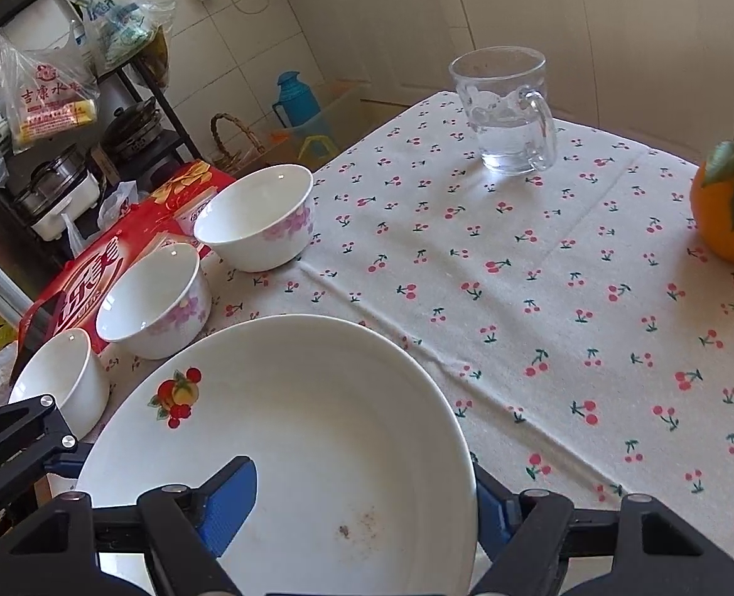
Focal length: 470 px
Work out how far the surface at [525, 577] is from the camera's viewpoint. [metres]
0.057 m.
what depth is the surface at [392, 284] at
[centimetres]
34.2 cm.
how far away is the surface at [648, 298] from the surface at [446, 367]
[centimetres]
14.1 cm.
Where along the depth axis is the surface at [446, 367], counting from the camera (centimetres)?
27.4 cm.
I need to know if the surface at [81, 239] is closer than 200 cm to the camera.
Yes.
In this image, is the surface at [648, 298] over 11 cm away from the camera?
Yes.
